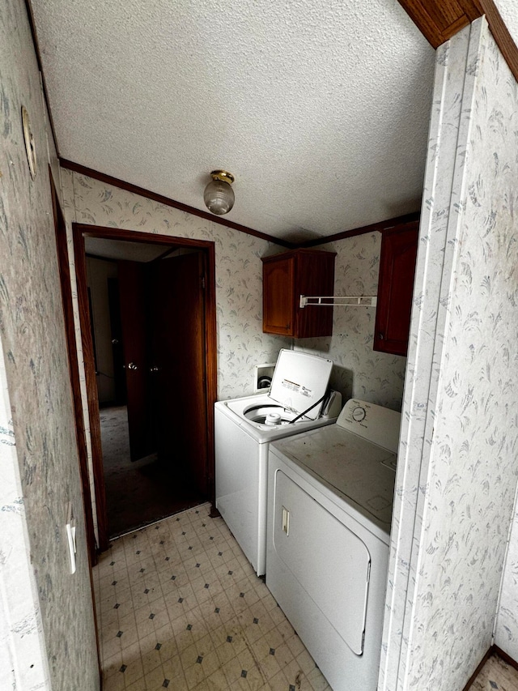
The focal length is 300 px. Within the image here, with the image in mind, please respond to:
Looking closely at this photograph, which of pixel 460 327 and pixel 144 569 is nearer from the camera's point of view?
pixel 460 327

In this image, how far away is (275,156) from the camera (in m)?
1.27

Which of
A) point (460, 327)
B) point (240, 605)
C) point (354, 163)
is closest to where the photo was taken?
point (460, 327)

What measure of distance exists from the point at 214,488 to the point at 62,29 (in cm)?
253

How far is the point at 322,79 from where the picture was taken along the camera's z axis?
868mm

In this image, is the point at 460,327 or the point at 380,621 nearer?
the point at 460,327

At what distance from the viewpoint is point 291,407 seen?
2.17 m

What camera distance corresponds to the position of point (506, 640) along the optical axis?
1420 millimetres

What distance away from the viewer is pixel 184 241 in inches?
78.8

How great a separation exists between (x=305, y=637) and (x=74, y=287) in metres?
2.18

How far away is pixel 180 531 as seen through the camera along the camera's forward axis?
2158mm

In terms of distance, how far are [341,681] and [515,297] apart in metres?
1.66

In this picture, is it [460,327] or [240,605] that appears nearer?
[460,327]

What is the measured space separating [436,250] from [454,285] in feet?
0.32

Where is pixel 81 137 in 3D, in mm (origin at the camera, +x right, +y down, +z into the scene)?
(-785, -919, 1312)

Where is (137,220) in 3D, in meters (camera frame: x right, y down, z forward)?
(-0.76, -0.77, 1.84)

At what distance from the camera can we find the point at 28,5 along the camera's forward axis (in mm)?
735

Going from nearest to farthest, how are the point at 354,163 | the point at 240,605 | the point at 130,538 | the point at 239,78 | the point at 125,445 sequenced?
the point at 239,78 < the point at 354,163 < the point at 240,605 < the point at 130,538 < the point at 125,445

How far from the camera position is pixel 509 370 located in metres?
1.03

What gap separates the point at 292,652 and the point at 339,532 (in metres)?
0.80

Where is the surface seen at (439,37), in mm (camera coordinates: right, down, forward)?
(418, -711, 687)

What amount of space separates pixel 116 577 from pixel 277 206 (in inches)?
96.8

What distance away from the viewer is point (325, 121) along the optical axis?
1.03 m
